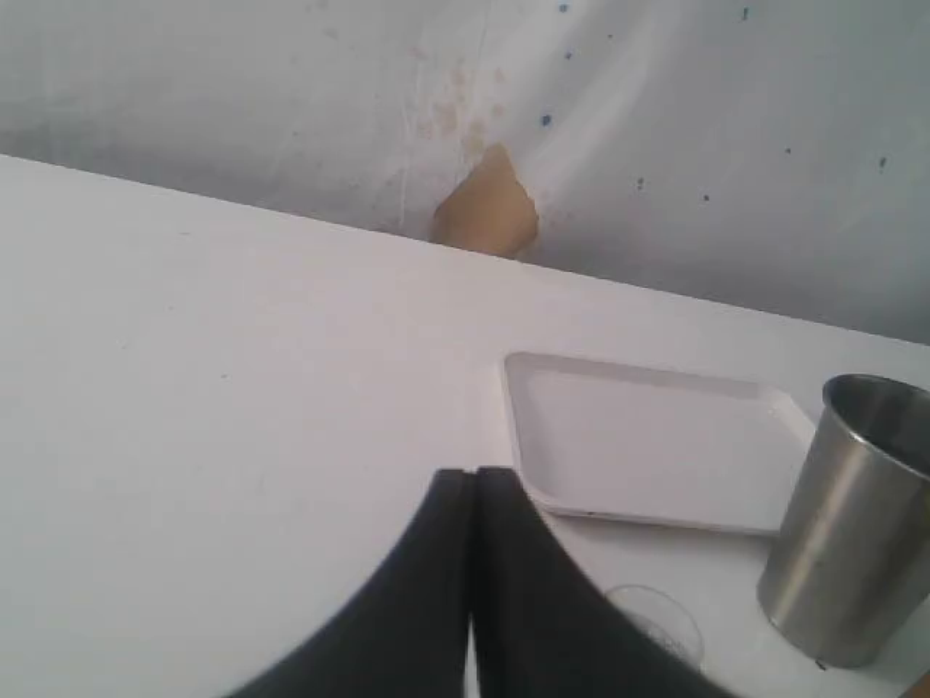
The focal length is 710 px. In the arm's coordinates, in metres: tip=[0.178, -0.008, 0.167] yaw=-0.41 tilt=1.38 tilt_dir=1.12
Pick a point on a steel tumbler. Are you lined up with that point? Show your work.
Steel tumbler: pixel (850, 546)
Where the gripper would land if lowered straight down: below the image
Error right in the image ≈ 0.202 m
Error up in the image ≈ 0.137 m
Image right, in the arm's axes = (cos(yaw), sin(yaw)) = (cos(-0.41), sin(-0.41)) = (0.917, -0.399)
Image up, in the arm's axes = (-sin(yaw), cos(yaw)) = (0.399, 0.917)
Move = error right · image right + error up · image up = 0.202 · (0.917, -0.399) + 0.137 · (0.399, 0.917) = (0.240, 0.045) m
New position = tip + move = (0.178, -0.008) + (0.240, 0.045) = (0.418, 0.037) m
Length of the move = √(0.240² + 0.045²) = 0.244 m
Lined up (within 0.02 m)? 0.244 ≥ 0.02, so no
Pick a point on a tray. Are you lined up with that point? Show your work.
Tray: pixel (654, 436)
Where the gripper would land if lowered straight down: below the image
Error right in the image ≈ 0.180 m
Error up in the image ≈ 0.302 m
Image right, in the arm's axes = (cos(yaw), sin(yaw)) = (cos(-0.41), sin(-0.41)) = (0.917, -0.399)
Image up, in the arm's axes = (-sin(yaw), cos(yaw)) = (0.399, 0.917)
Move = error right · image right + error up · image up = 0.180 · (0.917, -0.399) + 0.302 · (0.399, 0.917) = (0.286, 0.205) m
New position = tip + move = (0.178, -0.008) + (0.286, 0.205) = (0.464, 0.197) m
Length of the move = √(0.286² + 0.205²) = 0.352 m
Lined up (within 0.02 m)? 0.352 ≥ 0.02, so no
